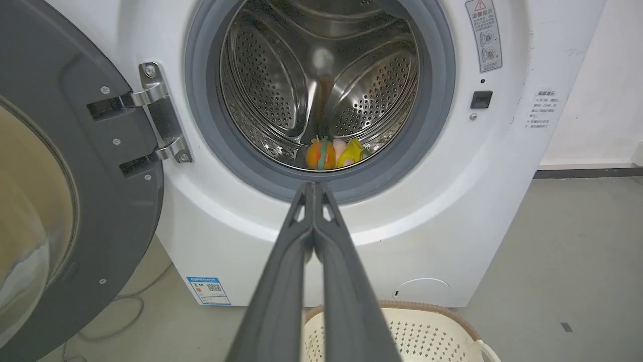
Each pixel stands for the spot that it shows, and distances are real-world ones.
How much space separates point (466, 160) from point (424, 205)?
0.095m

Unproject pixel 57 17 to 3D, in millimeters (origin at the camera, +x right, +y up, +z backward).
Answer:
(-251, 152, -218)

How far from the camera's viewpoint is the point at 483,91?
297 millimetres

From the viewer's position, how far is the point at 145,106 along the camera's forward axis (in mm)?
318

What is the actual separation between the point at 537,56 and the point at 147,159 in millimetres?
483

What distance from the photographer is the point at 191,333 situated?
558 millimetres

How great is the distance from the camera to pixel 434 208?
0.386 meters

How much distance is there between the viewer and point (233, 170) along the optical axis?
0.382m

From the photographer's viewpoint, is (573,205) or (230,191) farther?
(573,205)

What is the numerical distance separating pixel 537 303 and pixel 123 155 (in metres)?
0.858

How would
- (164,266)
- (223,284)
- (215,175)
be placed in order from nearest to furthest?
(215,175)
(223,284)
(164,266)

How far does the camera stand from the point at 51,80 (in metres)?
0.225

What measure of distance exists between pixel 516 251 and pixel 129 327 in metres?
1.034

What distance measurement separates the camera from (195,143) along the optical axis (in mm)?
362

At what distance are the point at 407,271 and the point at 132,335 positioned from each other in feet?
2.114

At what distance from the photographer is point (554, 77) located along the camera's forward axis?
26.6 cm

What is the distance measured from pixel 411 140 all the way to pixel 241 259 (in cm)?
37.1

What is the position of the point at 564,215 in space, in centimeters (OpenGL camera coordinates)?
(80.8, -13.3, -76.6)

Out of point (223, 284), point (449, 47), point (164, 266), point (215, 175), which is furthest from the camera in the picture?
point (164, 266)

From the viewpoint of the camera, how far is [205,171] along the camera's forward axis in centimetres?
38.8

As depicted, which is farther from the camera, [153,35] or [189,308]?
[189,308]

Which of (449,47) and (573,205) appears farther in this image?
(573,205)

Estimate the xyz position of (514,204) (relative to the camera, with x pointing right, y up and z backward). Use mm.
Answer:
(299, -44, -366)
